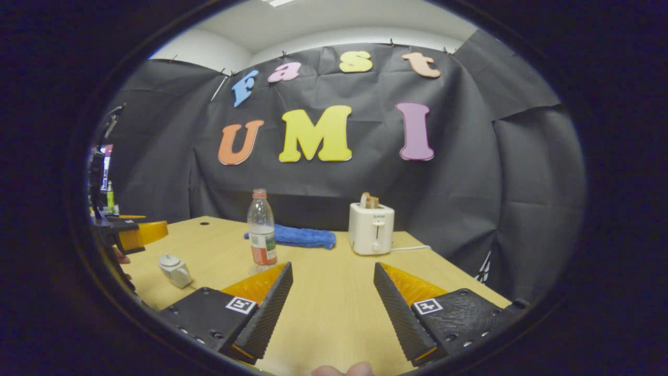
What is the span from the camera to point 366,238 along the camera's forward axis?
48.3cm

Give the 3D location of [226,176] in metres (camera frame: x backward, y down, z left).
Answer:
(-0.807, -0.102, 0.615)

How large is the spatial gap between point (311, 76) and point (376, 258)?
110.8 cm

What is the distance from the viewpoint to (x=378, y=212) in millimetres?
475

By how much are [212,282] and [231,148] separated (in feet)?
2.814

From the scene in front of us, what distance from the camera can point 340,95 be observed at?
731mm

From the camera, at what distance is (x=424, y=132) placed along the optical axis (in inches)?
24.30

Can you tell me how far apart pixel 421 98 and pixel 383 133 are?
32.0 cm

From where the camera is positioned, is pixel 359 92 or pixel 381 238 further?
pixel 359 92

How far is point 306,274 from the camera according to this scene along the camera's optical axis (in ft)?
1.217

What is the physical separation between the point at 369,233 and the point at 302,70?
114.3 cm

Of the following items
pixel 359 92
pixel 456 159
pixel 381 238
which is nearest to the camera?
pixel 381 238

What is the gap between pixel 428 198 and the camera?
644 millimetres

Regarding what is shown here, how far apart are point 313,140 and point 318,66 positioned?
2.128 feet

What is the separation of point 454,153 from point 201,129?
162.8 centimetres

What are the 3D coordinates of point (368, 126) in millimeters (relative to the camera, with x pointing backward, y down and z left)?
(-683, -330, -149)

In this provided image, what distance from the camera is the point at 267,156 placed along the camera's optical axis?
0.781 meters

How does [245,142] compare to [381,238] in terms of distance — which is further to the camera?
[245,142]

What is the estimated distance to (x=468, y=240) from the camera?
566 millimetres

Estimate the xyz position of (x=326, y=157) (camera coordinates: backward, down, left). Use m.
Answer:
(-0.724, -0.170, 0.037)

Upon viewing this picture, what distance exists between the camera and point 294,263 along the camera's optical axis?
1.409 ft

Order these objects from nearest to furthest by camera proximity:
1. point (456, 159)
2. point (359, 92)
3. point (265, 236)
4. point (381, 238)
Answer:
point (265, 236) < point (381, 238) < point (456, 159) < point (359, 92)

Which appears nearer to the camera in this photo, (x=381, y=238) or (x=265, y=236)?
(x=265, y=236)
